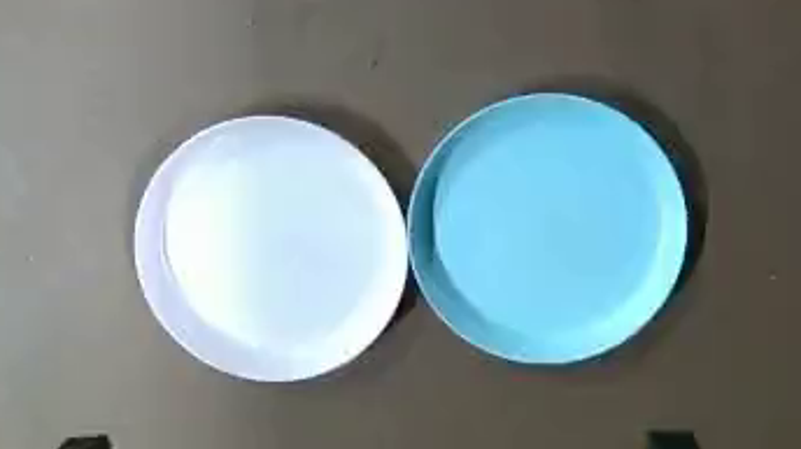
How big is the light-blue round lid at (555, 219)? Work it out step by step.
Real span ≈ 18.6 cm
Endpoints: (449, 326), (645, 130)
Span in pixels = √((645 - 449)² + (326 - 130)²) = 277 px
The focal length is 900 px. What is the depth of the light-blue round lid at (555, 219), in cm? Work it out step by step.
Distance = focal length × real span / span in pixels = 900 × 18.6 / 277 = 60.4 cm
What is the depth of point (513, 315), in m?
0.618
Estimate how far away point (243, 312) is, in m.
0.625
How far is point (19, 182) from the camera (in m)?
0.620
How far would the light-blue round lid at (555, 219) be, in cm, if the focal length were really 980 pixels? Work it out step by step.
Distance = focal length × real span / span in pixels = 980 × 18.6 / 277 = 65.8 cm
